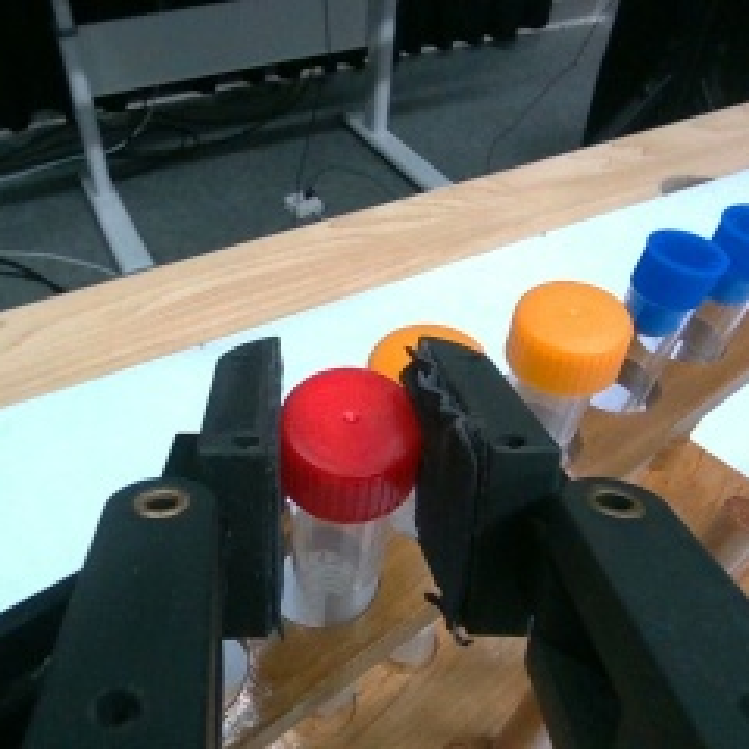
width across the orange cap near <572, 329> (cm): 2.0
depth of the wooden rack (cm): 17.8
